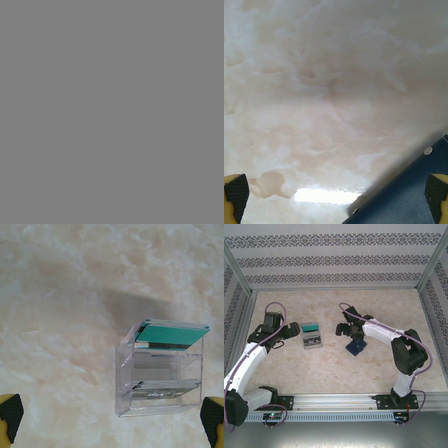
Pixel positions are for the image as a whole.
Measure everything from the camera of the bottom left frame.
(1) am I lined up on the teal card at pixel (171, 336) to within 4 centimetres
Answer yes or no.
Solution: no
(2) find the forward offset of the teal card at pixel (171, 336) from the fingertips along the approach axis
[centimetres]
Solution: 13.9 centimetres.
